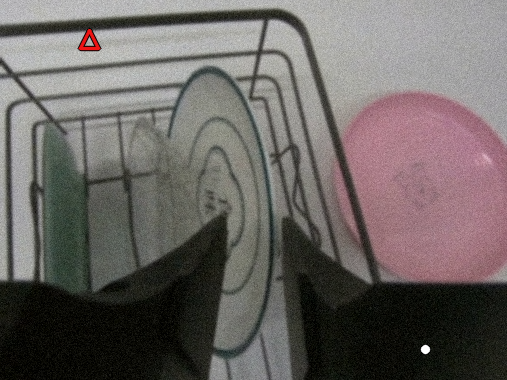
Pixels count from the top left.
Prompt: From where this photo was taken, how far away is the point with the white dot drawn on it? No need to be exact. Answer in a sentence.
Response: The z-distance from the camera to the point with the white dot drawn on it is 0.03 meters.

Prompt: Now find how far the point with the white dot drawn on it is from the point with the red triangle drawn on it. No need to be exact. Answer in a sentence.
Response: The point with the white dot drawn on it lies at a distance from the point with the red triangle drawn on it of about 0.41 meters.

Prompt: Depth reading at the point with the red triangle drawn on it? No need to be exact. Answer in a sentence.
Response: The point with the red triangle drawn on it lies at roughly 0.36 meters from the camera.

